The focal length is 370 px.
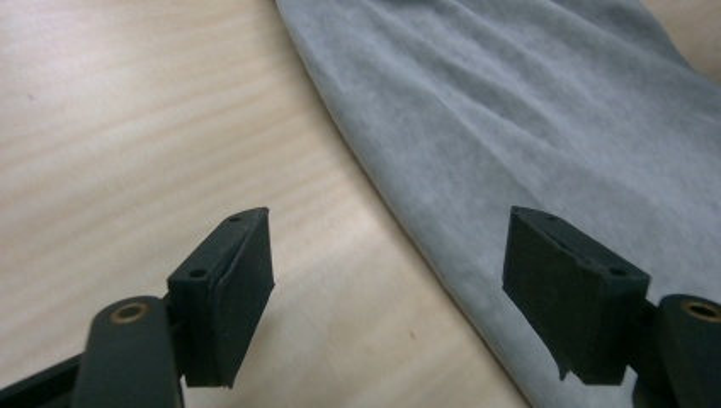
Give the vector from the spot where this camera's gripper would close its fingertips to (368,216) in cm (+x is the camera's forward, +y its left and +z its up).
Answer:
(3.6, 0.7, 0.2)

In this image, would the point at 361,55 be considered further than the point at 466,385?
Yes

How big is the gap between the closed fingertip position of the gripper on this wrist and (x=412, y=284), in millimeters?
35

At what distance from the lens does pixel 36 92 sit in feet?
0.475

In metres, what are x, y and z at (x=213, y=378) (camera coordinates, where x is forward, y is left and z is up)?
(0.069, 0.028, -0.033)

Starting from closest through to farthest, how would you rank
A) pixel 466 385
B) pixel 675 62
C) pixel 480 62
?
pixel 466 385
pixel 480 62
pixel 675 62

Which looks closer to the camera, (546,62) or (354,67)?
(354,67)

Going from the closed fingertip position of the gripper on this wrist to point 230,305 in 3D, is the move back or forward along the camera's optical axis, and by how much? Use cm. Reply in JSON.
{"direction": "back", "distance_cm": 4.1}

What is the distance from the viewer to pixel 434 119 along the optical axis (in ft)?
0.572

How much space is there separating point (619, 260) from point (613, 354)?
1.8 cm

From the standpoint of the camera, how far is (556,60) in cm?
21.7

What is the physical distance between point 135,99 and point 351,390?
14.2cm

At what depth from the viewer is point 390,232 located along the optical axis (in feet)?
0.485

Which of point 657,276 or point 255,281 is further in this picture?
point 657,276

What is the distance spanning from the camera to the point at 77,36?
0.163 metres

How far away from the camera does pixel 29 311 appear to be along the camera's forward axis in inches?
4.27

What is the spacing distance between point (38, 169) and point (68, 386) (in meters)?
0.107

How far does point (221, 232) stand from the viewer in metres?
0.082

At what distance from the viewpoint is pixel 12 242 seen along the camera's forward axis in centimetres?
11.7

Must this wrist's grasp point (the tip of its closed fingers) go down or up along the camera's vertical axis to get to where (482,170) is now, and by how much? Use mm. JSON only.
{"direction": "up", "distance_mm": 23}

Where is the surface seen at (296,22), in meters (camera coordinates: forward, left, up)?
(0.186, 0.033, 0.092)

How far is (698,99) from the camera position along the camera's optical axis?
219 mm

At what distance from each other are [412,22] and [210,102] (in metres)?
0.119

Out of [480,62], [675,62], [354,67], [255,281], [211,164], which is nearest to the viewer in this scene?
[255,281]

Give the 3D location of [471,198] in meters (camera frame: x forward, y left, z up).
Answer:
(0.160, -0.048, 0.003)

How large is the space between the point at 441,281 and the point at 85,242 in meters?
0.125

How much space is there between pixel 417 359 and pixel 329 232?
0.181ft
